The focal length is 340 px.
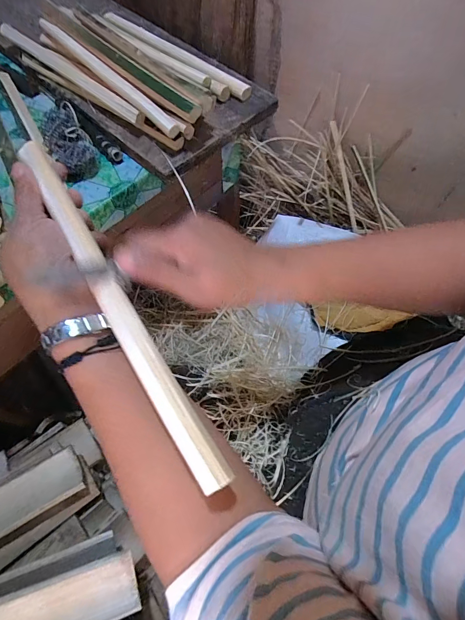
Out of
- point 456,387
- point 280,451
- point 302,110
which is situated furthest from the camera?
point 302,110

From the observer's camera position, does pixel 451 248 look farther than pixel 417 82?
No

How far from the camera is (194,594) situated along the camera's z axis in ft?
0.682

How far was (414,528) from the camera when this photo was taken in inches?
6.40

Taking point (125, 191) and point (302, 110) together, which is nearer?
point (125, 191)

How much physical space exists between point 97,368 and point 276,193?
66.4cm

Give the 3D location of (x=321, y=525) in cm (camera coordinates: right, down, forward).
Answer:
(6.3, 15.4, 24.5)

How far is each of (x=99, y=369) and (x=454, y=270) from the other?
0.293 m

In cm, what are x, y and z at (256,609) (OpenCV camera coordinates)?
(1.2, 14.9, 17.0)

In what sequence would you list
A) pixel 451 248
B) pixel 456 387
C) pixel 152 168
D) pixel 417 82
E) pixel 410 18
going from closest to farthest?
1. pixel 456 387
2. pixel 451 248
3. pixel 152 168
4. pixel 410 18
5. pixel 417 82

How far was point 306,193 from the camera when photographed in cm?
78.0

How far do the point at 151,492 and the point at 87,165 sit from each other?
382 millimetres

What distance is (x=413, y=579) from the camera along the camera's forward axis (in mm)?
153

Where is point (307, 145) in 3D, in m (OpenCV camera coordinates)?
(0.159, -0.347, 0.722)

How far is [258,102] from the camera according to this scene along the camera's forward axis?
1.594 feet

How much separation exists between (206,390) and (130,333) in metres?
0.312

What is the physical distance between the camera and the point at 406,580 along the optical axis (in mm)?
158

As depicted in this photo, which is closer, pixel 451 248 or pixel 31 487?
pixel 451 248

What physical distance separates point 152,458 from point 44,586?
0.282m

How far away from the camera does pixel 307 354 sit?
53.2 centimetres

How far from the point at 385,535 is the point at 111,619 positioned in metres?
0.373

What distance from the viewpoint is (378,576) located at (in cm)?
17.3

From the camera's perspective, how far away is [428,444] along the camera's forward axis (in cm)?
20.1
